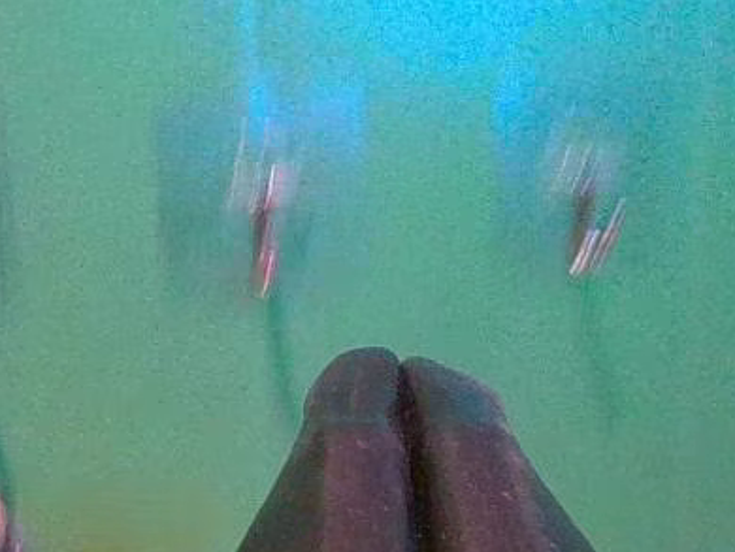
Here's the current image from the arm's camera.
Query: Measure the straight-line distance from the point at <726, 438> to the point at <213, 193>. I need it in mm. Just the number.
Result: 164
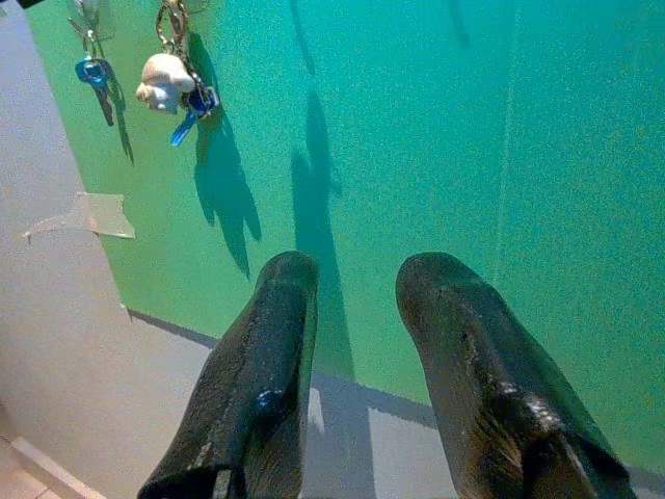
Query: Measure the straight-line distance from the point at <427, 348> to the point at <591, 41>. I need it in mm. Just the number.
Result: 158
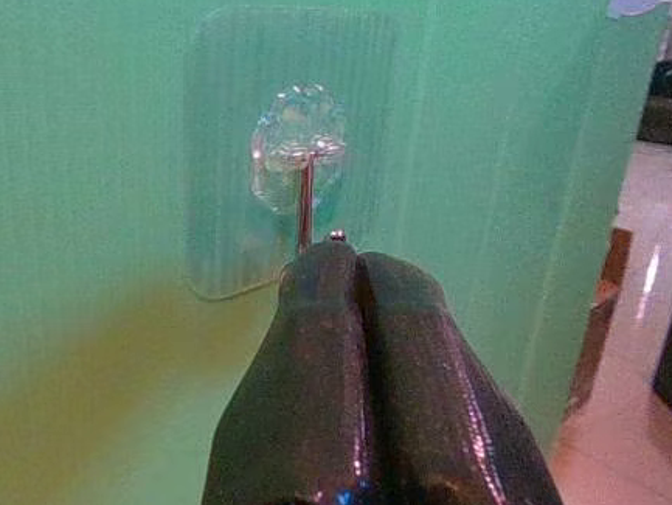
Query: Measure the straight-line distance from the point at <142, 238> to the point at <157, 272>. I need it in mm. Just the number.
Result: 9
